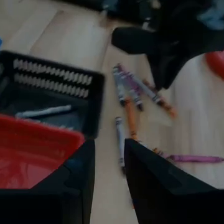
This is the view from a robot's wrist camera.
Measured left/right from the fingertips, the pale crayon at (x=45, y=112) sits 7 cm to the left.
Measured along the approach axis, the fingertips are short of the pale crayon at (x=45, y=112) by 18 cm.
